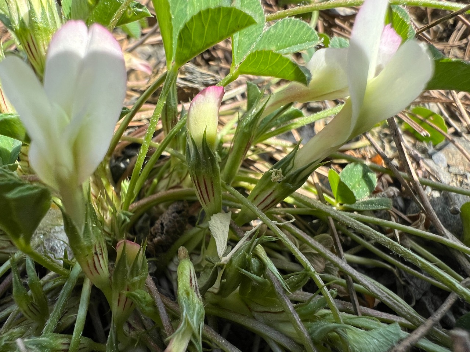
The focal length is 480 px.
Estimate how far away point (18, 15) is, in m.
0.08
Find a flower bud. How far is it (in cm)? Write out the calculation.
Pixel: (127, 278)
Endpoints: (118, 325), (133, 242)
Size in pixels = √((133 - 118)² + (325 - 242)²) = 84 px
Physical size ≈ 1.2 cm
Distance = focal length · physical size / size in pixels = 480 · 1.2 / 84 = 6.9 cm
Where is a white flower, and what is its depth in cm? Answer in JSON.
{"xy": [205, 115], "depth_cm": 7.2}
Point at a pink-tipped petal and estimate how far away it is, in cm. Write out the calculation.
Pixel: (96, 100)
Endpoints: (82, 182), (107, 31)
Size in pixels = √((107 - 82)² + (182 - 31)²) = 153 px
Physical size ≈ 1.7 cm
Distance = focal length · physical size / size in pixels = 480 · 1.7 / 153 = 5.3 cm
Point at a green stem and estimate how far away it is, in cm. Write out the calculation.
Pixel: (369, 284)
Endpoints: (284, 224), (449, 343)
Size in pixels = √((449 - 284)² + (343 - 224)²) = 203 px
Physical size ≈ 3.3 cm
Distance = focal length · physical size / size in pixels = 480 · 3.3 / 203 = 7.8 cm
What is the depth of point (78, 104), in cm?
5.4
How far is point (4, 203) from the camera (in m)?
0.06
